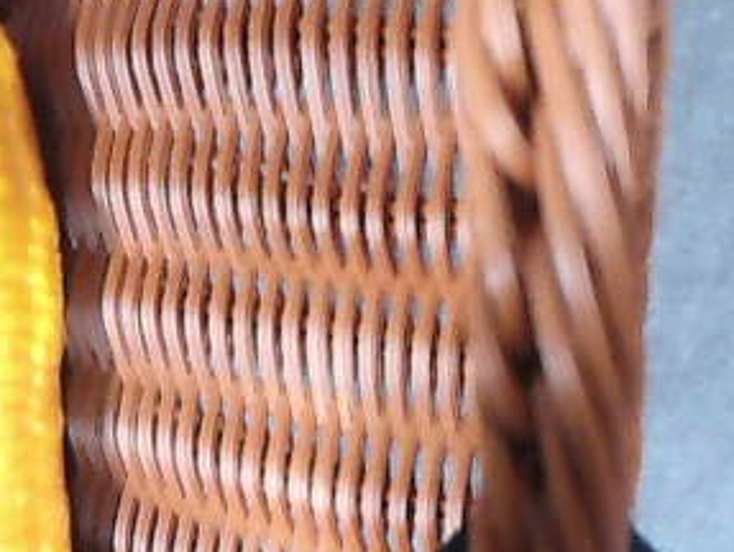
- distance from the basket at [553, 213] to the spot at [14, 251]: 14 cm
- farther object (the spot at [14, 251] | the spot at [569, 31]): The spot at [14, 251]
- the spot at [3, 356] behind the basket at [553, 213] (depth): 11 cm
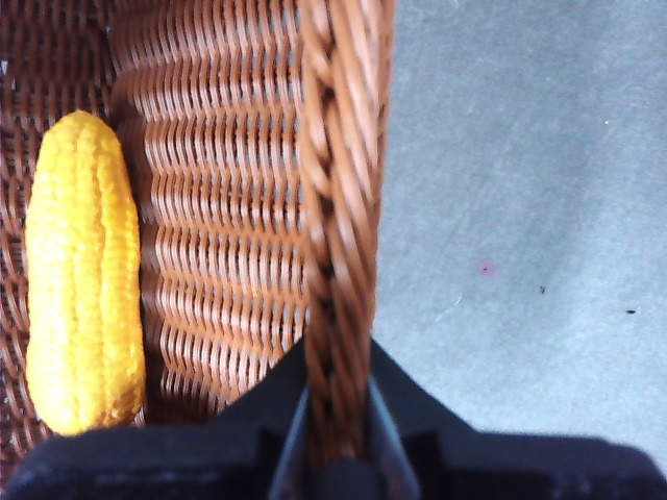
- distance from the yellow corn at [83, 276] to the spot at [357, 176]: 14 cm
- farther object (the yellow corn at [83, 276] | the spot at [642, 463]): The yellow corn at [83, 276]
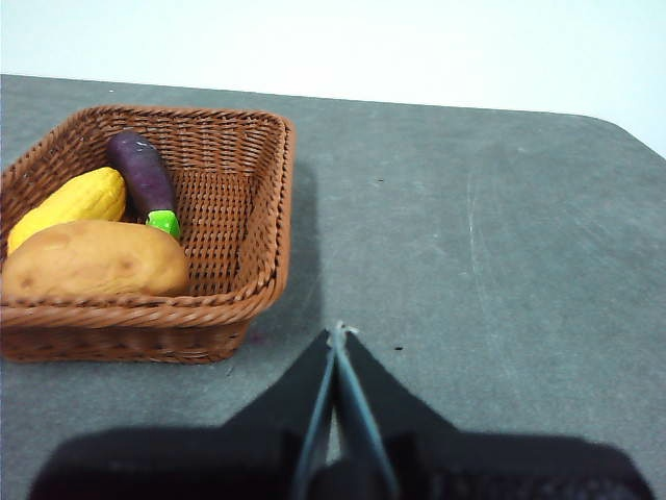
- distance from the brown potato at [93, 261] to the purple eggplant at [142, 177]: 13 cm
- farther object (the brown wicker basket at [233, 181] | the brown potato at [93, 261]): The brown wicker basket
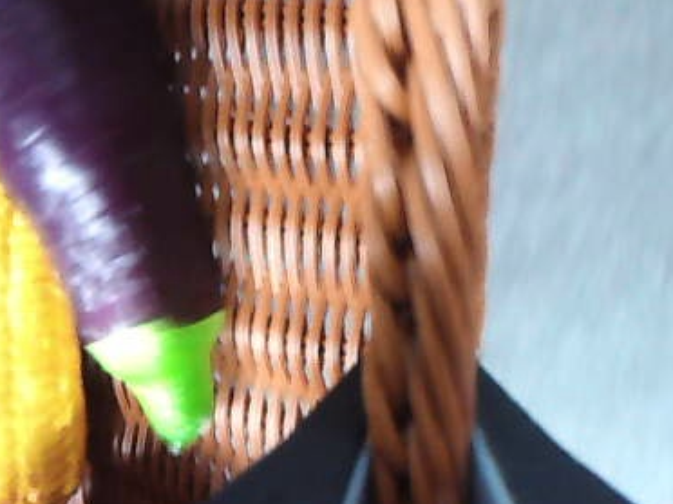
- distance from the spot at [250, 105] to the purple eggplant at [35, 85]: 4 cm
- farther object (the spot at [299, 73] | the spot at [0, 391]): The spot at [0, 391]
